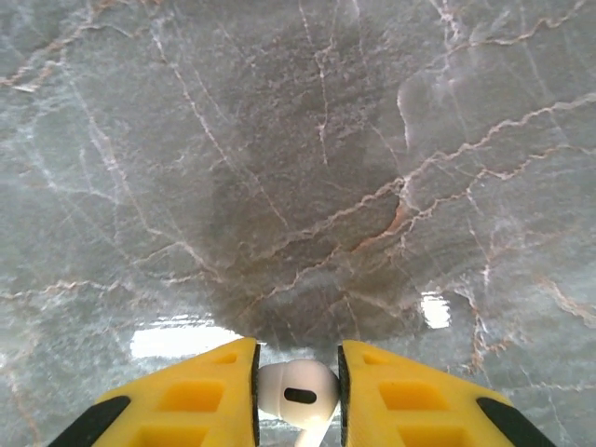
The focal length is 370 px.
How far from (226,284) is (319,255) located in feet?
0.084

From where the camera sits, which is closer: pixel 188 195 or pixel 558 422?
pixel 188 195

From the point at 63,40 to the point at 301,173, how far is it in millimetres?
57

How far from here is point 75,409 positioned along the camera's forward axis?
4.40 inches

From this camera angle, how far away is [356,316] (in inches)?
3.82

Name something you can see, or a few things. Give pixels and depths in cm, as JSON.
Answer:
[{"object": "bare desk", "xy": [307, 168], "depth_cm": 8.3}]

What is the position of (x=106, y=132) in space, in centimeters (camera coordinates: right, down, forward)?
(-4.4, -2.0, 8.2)

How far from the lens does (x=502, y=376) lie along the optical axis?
0.103 metres

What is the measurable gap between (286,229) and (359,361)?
34 mm

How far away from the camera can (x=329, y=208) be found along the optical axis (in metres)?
0.087

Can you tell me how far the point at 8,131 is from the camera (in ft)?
0.270

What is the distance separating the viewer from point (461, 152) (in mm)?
81

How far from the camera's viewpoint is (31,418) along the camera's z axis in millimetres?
114

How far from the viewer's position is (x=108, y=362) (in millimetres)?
105

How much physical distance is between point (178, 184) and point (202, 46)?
0.101 feet

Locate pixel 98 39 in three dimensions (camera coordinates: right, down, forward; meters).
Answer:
(-0.042, -0.038, 0.075)
